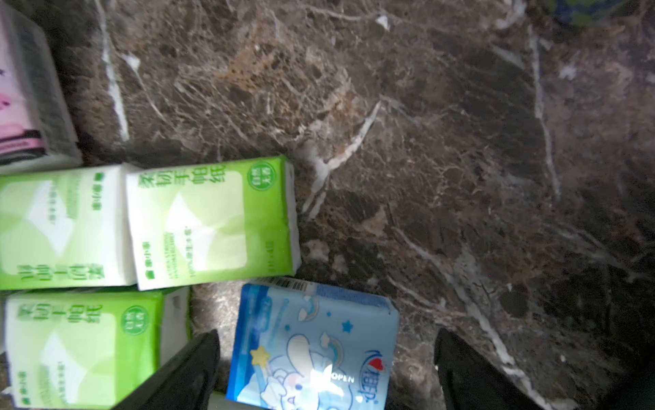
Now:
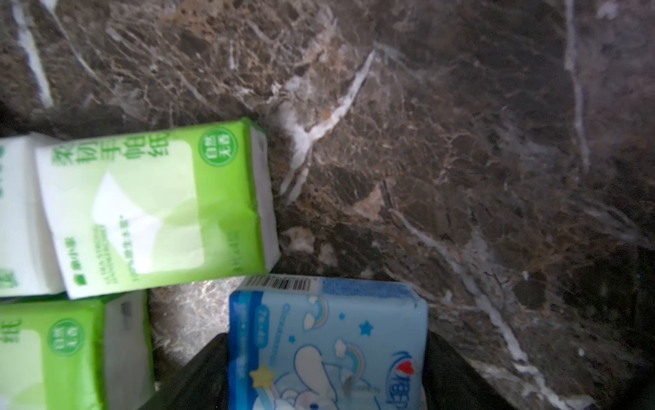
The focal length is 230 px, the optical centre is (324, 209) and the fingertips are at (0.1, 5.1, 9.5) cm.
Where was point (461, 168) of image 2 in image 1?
[451, 195]
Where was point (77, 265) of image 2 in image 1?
[150, 263]
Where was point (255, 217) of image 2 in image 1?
[287, 230]
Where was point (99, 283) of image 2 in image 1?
[164, 277]
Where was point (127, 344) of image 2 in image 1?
[174, 332]
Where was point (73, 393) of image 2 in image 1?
[136, 366]
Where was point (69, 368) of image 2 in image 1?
[135, 345]
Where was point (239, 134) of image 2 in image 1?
[277, 167]
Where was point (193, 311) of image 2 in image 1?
[226, 308]
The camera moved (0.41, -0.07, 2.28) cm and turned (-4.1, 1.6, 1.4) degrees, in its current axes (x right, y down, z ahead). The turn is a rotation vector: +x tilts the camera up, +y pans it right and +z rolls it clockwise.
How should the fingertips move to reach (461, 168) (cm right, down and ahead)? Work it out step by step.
Same point in image 1: (451, 195)
Lens distortion: small
With the camera's turn undone = (451, 195) rotated by (4.1, -1.6, -1.4) degrees = (443, 176)
Parallax in x = 443 - 461 = -18 px
Pixels from centre = 443 - 324 = 119 px
Depth = (focal length * move right - pixels from centre * move ahead) / parallax = (230 * 0.41 - 119 * 2.28) / (-18) = (94.3 - 271.32) / (-18) = -177.02 / (-18) = 9.8 cm
Right of the camera: about 5.9 cm
Down from the camera: about -1.6 cm
From the fingertips = (right, down, depth) - fingertips = (5.9, -1.6, 9.8) - (0.1, 5.1, 9.5) = (5.8, -6.7, 0.3) cm
Between the fingers? no
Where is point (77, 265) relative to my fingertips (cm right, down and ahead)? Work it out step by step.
Same point in image 1: (150, 263)
Lens distortion: small
With the camera's turn undone = (150, 263) rotated by (4.1, -1.6, -1.4) degrees = (144, 251)
Parallax in x = 144 - 77 = 67 px
Pixels from centre = 144 - 324 = -180 px
Depth = (focal length * move right - pixels from centre * move ahead) / parallax = (230 * 0.41 - (-180) * 2.28) / 67 = (94.3 - (-410.4)) / 67 = 504.7 / 67 = 7.5 cm
Right of the camera = (x - centre x) * depth / focal length = (77 - 324) * 7.5 / 230 = -8.1 cm
Down from the camera = (y - centre y) * depth / focal length = (265 - 209) * 7.5 / 230 = 1.8 cm
From the fingertips = (right, down, depth) - fingertips = (-8.1, 1.8, 7.5) - (0.1, 5.1, 9.5) = (-8.2, -3.3, -2.0) cm
Between the fingers? no
